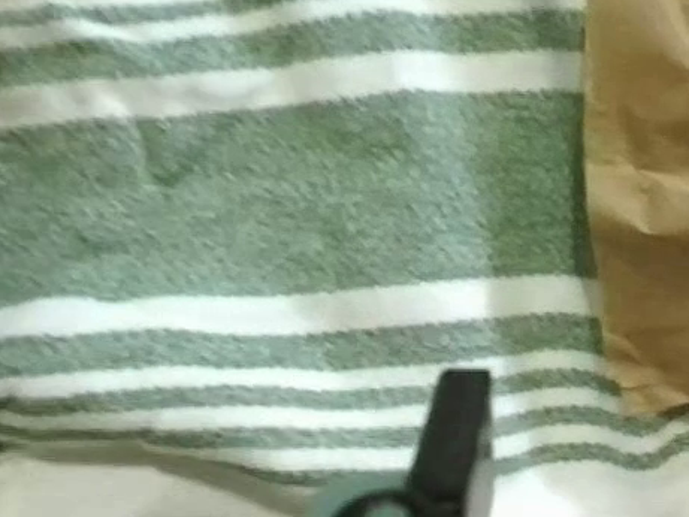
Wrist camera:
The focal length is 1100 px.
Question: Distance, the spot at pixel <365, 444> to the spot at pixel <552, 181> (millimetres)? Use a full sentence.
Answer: Taking depth into account, the spot at pixel <365, 444> and the spot at pixel <552, 181> are 96 mm apart.

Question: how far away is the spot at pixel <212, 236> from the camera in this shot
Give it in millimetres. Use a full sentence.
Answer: The spot at pixel <212, 236> appears at a camera distance of 342 mm.

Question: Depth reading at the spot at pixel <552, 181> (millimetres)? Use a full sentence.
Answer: The spot at pixel <552, 181> appears at a camera distance of 329 mm.

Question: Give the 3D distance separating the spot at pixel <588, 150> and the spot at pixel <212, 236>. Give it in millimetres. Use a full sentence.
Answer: The segment joining the spot at pixel <588, 150> and the spot at pixel <212, 236> has a length of 115 mm.

